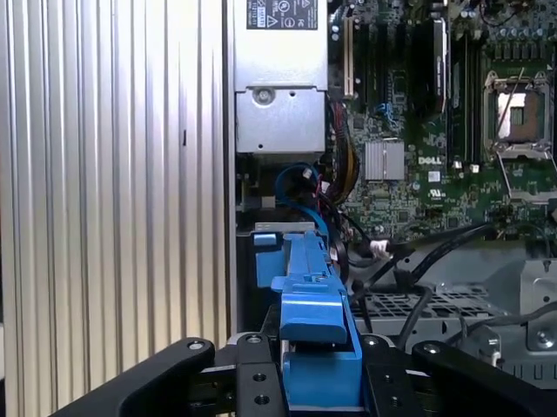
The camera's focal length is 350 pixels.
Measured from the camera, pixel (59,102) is 15.6 inches away.
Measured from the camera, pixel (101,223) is 15.8 inches away.
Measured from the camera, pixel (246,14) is 9.3 inches away.
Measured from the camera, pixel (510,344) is 12.5 inches away.
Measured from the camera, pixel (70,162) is 15.7 inches away.
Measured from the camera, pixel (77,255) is 15.8 inches away.
